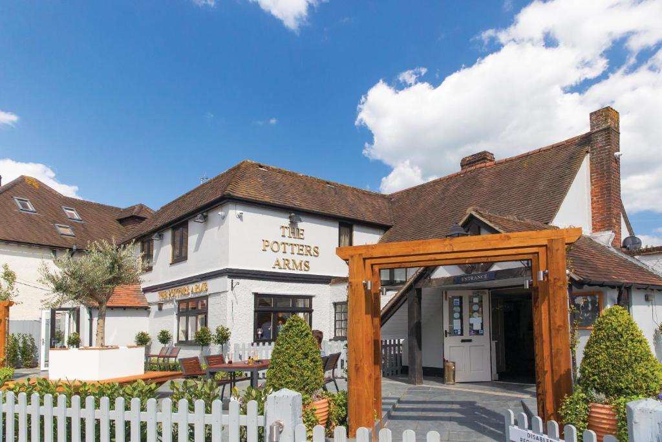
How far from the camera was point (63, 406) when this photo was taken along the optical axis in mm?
5309

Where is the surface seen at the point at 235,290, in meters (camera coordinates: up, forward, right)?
(-2.18, 16.03, -2.97)

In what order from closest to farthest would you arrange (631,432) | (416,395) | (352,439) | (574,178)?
1. (631,432)
2. (352,439)
3. (416,395)
4. (574,178)

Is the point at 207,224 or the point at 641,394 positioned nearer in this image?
the point at 641,394

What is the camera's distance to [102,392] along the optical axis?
6.04 metres

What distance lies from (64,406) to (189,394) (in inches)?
49.5

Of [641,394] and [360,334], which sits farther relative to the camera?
[360,334]

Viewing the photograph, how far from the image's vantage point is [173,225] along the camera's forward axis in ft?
62.7

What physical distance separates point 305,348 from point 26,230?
21.0 meters

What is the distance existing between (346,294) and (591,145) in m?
8.83

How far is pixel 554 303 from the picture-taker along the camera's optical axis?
6211 millimetres

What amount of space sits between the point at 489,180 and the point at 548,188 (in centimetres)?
327

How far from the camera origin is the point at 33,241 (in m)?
22.5

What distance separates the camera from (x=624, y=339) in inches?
230

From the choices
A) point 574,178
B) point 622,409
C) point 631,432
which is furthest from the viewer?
point 574,178

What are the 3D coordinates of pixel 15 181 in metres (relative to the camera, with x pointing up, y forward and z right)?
(1.97, 25.67, -15.74)

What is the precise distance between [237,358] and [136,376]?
4.77 m

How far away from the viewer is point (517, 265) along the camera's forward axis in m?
10.9

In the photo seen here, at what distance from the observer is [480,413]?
28.0 ft

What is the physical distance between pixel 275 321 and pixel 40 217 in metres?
14.8

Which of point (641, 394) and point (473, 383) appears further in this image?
point (473, 383)

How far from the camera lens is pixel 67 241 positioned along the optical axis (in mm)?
24156

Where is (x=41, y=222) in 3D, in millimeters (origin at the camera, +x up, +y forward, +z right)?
(-61, 24250, -13651)
